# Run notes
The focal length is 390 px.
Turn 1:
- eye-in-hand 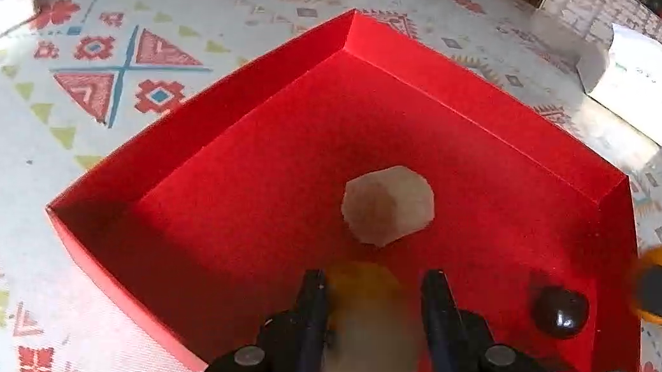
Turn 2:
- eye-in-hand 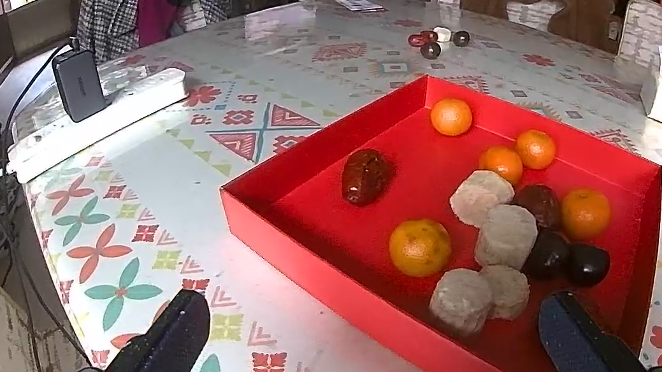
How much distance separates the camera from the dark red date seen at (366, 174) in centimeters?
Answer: 25.2 cm.
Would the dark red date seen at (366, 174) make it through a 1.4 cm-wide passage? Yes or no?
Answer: No.
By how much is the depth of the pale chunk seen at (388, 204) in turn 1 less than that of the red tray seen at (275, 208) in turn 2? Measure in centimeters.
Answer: 9.3 cm.
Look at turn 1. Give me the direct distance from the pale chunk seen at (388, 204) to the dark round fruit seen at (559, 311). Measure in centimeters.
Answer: 9.5 cm.
